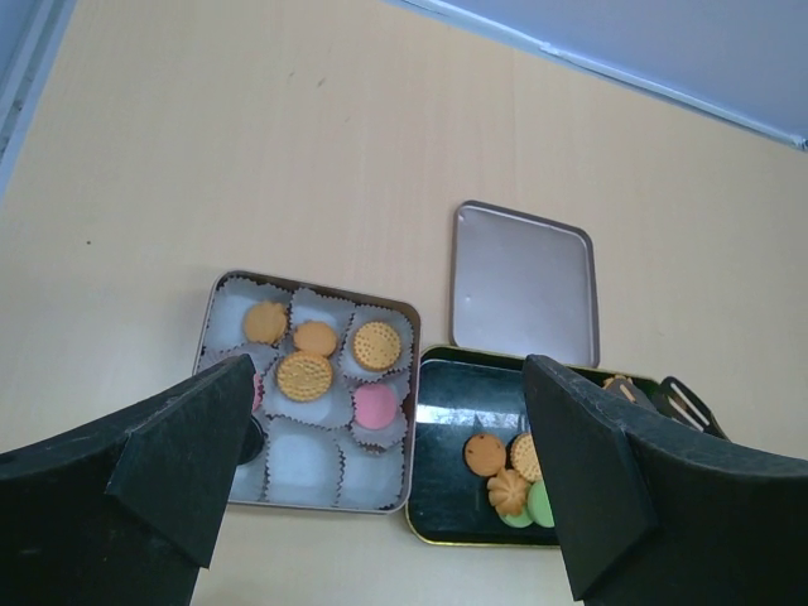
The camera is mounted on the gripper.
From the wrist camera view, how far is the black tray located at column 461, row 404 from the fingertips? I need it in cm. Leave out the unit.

35.3

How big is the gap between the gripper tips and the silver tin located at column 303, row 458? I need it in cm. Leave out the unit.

30.0

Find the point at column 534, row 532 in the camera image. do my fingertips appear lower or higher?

higher

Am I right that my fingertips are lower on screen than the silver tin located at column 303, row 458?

no

